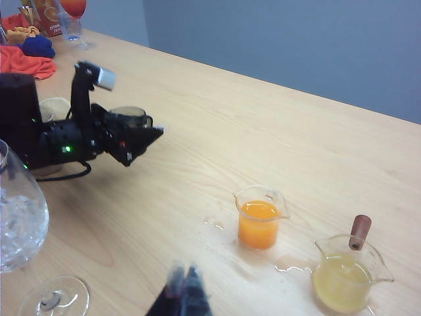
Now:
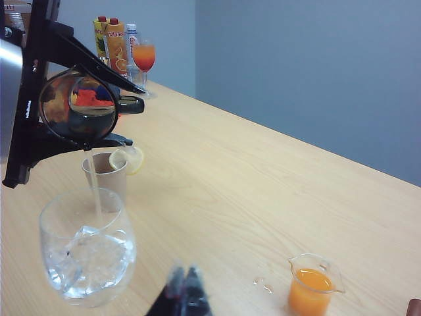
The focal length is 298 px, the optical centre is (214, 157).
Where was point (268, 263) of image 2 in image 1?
[219, 201]
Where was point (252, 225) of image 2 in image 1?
[202, 168]
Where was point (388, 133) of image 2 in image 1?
[344, 63]
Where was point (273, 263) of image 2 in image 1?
[223, 201]
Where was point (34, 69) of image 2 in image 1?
moved
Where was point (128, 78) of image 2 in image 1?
[61, 28]
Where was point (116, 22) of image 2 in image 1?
out of view
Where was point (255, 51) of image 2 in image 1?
out of view
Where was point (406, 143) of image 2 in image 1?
[361, 72]
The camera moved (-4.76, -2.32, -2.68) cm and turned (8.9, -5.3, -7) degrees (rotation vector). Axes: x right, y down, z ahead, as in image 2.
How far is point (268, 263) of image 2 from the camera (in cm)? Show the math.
In image 1: (219, 201)
Lens distortion: small
With the camera's turn undone = (219, 201) rotated by (-8.9, 5.3, 7) degrees = (239, 252)
Disparity in x = 239 − 268 = -29 px
Pixels from centre = 239 − 214 = 25 px
Depth = (focal length × move right − pixels from centre × move ahead) / disparity = (298 × (-4.76) − 25 × (-2.68)) / (-29) = (-1418.48 − (-67)) / (-29) = -1351.48 / (-29) = 46.6 cm
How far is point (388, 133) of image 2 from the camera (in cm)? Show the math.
In image 1: (344, 63)
Lens distortion: small
With the camera's turn undone = (344, 63) rotated by (-8.9, 5.3, 7) degrees = (381, 127)
Disparity in x = 381 − 388 = -7 px, too small to triangulate
Depth by eye ≈ 142.8 cm
